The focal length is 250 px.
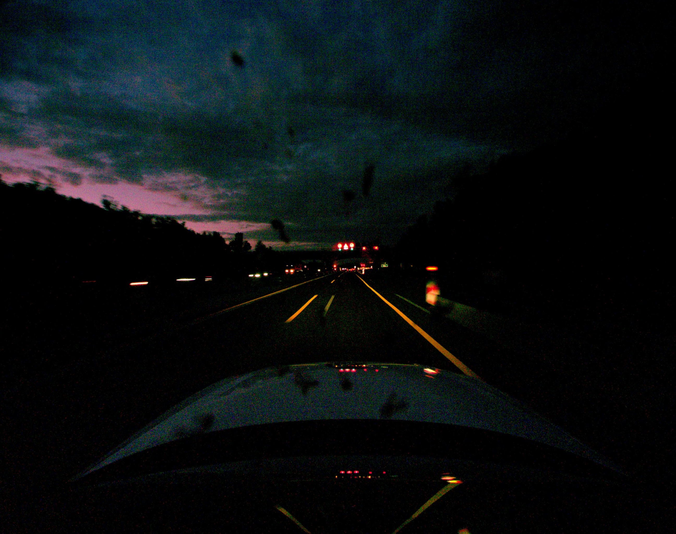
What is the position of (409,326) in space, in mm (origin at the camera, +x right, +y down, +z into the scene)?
(1726, 1543, 6528)

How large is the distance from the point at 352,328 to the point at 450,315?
283 centimetres

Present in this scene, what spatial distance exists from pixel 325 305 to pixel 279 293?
5.86 m

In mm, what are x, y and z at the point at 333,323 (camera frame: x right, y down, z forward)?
(-245, 1561, 6920)

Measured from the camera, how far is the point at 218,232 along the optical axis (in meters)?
78.8

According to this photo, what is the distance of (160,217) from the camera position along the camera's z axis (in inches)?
1954

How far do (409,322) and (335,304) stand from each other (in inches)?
171

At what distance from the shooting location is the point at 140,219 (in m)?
52.1

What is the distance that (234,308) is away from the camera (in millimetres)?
9835

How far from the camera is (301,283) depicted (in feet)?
81.8

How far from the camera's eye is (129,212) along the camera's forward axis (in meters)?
48.0

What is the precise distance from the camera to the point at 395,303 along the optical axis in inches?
417

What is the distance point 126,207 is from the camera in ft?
159

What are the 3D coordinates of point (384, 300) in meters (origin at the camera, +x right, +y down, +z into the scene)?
(1.84, 1.55, 11.23)

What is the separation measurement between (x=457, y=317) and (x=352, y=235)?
69836 mm

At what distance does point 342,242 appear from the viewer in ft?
249

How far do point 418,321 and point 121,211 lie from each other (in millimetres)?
60723

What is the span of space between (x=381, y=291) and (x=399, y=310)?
673cm
